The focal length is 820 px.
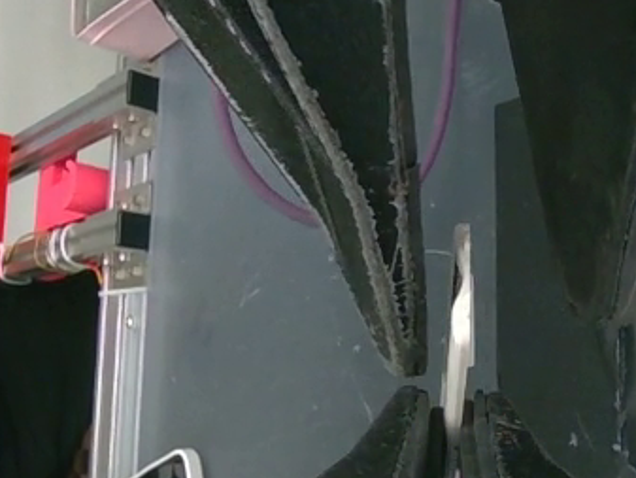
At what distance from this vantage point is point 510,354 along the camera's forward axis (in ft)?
1.302

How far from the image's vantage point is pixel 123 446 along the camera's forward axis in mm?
695

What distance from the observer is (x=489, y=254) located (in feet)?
1.375

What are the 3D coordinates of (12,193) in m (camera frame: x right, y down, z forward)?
(-0.341, -0.049, 1.017)

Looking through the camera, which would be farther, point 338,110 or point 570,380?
point 570,380

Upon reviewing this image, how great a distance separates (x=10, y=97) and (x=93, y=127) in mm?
1396

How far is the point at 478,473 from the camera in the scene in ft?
0.339

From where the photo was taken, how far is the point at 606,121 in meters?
0.119

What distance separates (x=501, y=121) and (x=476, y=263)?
7.6 cm

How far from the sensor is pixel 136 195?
0.754 m

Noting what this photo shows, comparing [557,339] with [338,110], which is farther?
[557,339]

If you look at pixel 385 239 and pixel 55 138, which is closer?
pixel 385 239

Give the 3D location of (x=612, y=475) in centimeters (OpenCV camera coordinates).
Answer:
(13.0, 10.4, 34.0)

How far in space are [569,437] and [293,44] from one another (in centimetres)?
31.3

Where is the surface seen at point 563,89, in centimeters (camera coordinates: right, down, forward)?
(4.0, -2.4, 13.0)

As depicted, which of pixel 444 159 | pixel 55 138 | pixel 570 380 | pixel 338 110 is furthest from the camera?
pixel 55 138

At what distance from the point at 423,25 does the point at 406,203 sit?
0.401m

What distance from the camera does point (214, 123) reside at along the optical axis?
67.0cm

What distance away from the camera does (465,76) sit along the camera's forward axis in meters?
0.457

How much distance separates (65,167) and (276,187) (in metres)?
0.368

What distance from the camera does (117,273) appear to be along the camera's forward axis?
724 mm

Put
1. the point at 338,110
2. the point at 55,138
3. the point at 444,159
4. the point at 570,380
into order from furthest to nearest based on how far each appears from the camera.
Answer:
the point at 55,138 > the point at 444,159 > the point at 570,380 > the point at 338,110

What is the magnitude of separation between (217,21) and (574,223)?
0.065 metres
